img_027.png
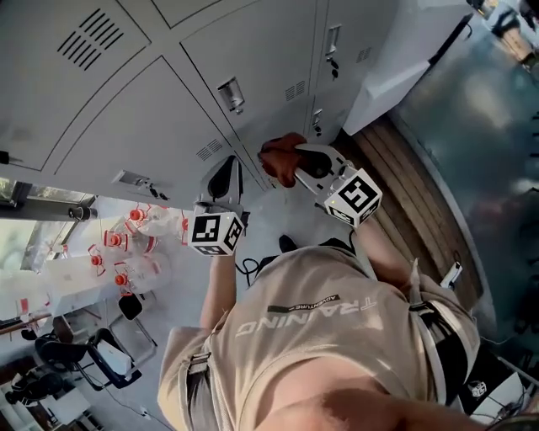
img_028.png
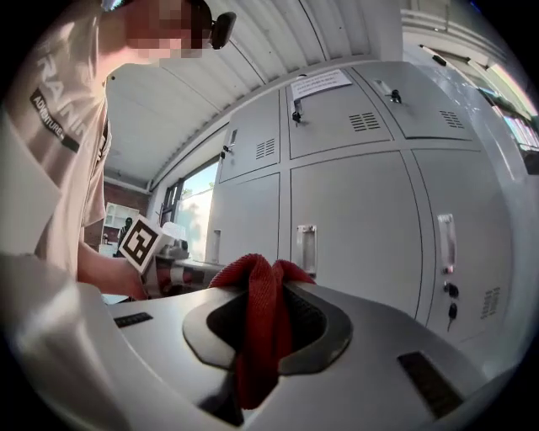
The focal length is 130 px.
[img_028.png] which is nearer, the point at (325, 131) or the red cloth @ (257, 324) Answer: the red cloth @ (257, 324)
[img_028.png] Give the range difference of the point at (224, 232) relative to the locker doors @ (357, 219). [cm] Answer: about 17.7 centimeters
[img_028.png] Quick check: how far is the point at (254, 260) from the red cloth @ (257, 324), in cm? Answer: about 4.8 centimeters
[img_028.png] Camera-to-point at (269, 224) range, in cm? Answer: about 31.5 centimeters
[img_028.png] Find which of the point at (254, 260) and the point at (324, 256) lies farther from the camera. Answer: the point at (324, 256)
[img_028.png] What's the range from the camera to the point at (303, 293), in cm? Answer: about 7.7 centimeters
